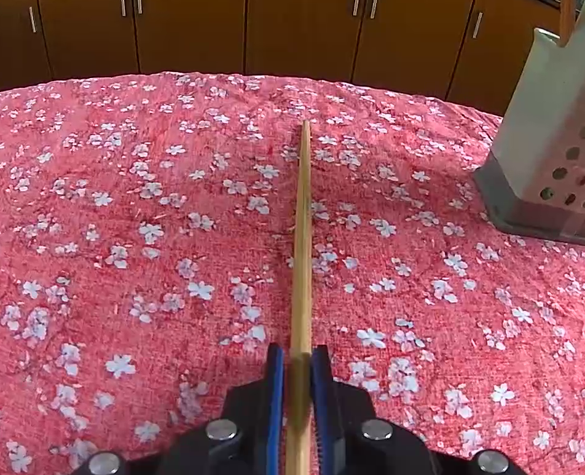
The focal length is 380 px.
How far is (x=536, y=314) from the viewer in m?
0.151

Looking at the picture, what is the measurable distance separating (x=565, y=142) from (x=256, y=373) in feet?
0.571

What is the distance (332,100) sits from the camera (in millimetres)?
267

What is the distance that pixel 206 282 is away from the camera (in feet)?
0.490

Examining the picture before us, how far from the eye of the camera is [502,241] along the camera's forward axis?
0.184 m

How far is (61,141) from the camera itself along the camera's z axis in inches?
8.38

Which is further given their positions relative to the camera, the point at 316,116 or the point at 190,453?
the point at 316,116

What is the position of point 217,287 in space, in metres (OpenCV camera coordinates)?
(-0.030, 0.020, 0.148)

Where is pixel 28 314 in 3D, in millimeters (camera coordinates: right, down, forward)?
(-111, 30, 128)

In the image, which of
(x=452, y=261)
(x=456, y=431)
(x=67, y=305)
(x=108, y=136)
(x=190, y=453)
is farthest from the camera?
(x=108, y=136)

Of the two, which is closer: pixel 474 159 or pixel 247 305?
pixel 247 305

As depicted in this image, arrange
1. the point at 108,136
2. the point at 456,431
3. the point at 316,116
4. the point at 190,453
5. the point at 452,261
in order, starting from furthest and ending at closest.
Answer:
1. the point at 316,116
2. the point at 108,136
3. the point at 452,261
4. the point at 456,431
5. the point at 190,453

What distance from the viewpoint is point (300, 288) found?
0.143 metres

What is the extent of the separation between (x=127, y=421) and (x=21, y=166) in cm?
18.4

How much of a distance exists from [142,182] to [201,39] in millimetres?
1161

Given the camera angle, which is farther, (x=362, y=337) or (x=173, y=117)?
(x=173, y=117)

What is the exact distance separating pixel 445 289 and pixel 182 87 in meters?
0.234

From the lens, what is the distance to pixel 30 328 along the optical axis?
0.124m

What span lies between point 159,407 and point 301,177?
0.129 meters

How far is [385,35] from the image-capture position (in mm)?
1135

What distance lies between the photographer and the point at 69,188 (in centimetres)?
18.1

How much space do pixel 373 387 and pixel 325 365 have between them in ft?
0.116

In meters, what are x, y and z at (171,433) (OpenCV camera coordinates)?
(-0.040, 0.062, 0.106)
